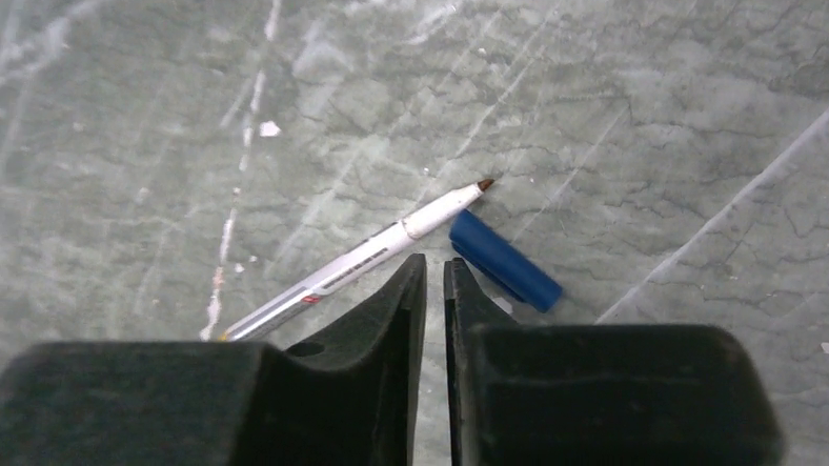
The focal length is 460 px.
the blue pen cap near <486, 250> left/right of gripper: right
camera range to the blue pen cap near <486, 250>: 15.1 centimetres
